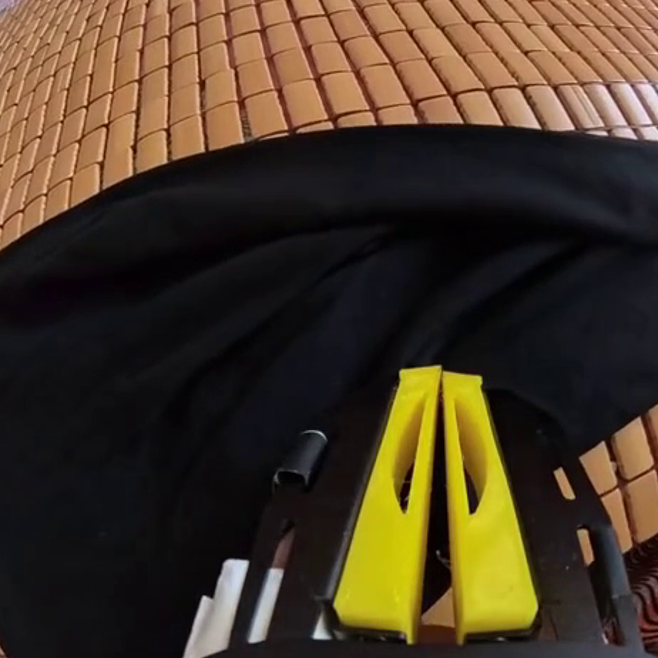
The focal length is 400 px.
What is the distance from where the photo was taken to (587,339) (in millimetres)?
164

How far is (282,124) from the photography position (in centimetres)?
21.5

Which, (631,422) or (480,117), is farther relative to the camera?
(480,117)

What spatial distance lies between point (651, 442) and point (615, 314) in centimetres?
6.9

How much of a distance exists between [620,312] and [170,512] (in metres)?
0.24

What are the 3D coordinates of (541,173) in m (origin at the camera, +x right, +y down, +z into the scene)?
(0.103, -0.083, 0.177)

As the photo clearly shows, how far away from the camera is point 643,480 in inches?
5.67

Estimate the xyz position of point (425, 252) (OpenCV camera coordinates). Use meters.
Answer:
(0.045, -0.037, 0.189)

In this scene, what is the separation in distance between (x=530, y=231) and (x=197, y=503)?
20.7 cm

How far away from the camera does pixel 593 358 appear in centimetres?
16.0

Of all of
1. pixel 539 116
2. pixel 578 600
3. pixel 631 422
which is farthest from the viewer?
pixel 539 116

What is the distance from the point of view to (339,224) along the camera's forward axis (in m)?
0.19

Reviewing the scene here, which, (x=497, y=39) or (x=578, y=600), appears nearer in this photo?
(x=578, y=600)

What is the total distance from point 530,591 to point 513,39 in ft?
1.05

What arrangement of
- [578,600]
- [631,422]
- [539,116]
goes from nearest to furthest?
[578,600] → [631,422] → [539,116]

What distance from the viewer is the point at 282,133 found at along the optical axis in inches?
8.36

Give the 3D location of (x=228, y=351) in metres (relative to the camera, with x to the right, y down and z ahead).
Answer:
(-0.047, 0.009, 0.188)

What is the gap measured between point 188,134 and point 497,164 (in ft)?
0.58

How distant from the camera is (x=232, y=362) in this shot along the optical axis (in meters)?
0.19

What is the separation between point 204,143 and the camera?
22.1 centimetres

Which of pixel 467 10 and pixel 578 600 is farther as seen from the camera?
pixel 467 10

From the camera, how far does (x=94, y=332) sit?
0.19m

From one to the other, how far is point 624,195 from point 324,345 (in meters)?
0.17
